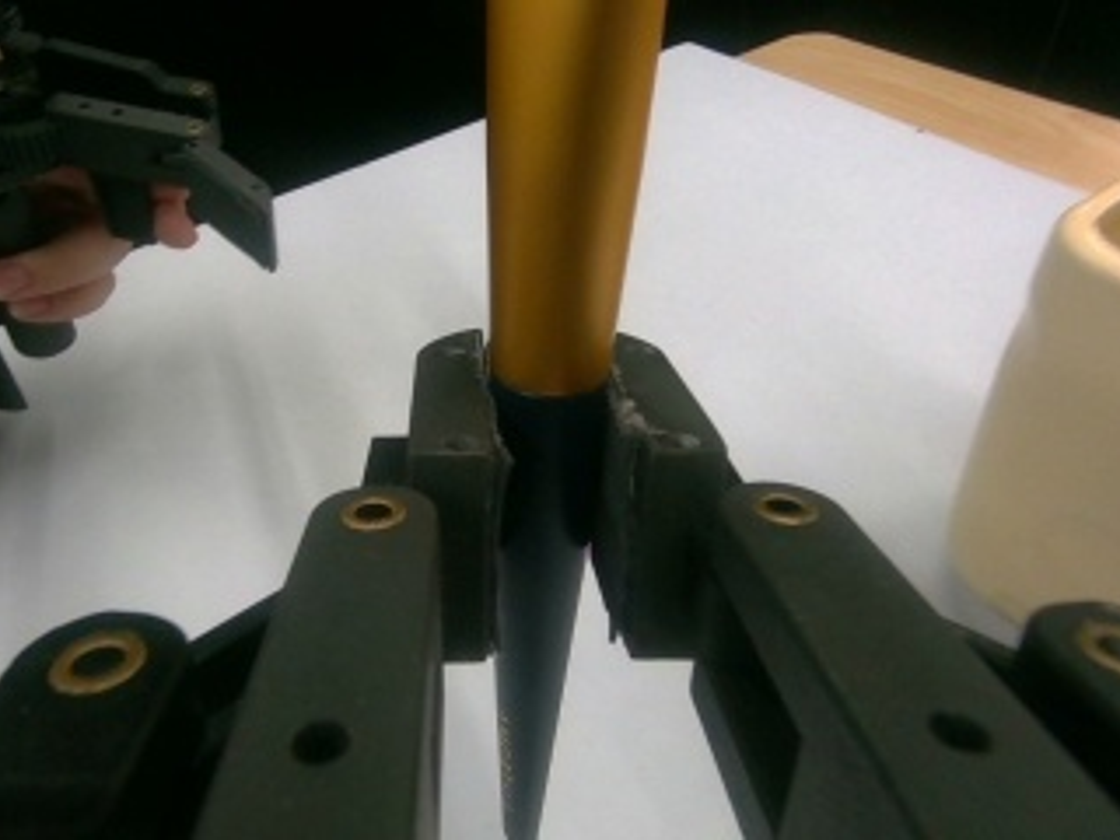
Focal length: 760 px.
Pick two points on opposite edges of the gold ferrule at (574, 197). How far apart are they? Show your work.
Real span: about 1.5 cm
Endpoints: (491, 197), (635, 197)
Span in pixels = 635 - 491 = 144 px
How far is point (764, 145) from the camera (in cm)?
41.1
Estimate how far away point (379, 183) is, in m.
0.465
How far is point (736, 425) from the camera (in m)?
0.273
